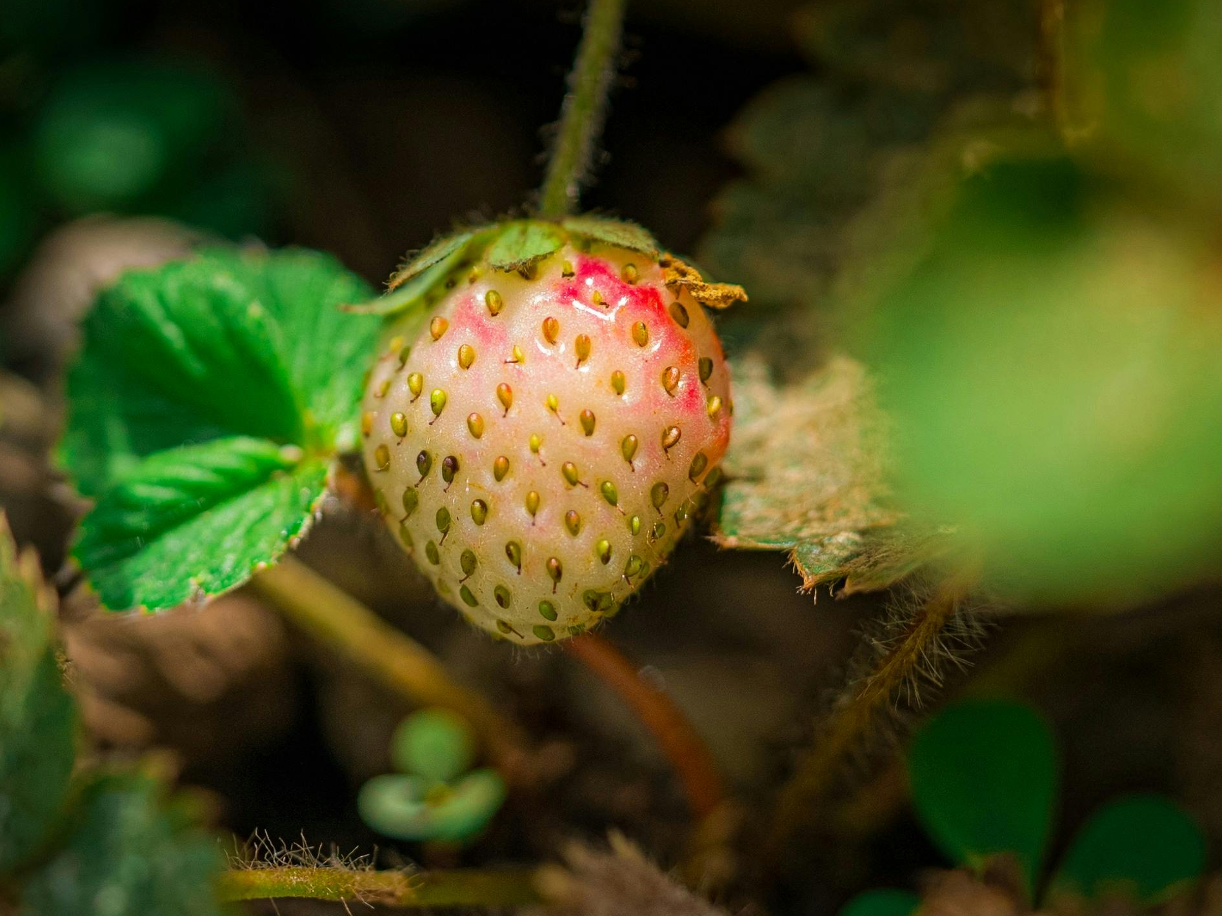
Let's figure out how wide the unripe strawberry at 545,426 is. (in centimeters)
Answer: approximately 2.1 cm
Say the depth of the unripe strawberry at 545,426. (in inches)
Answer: approximately 4.9 in
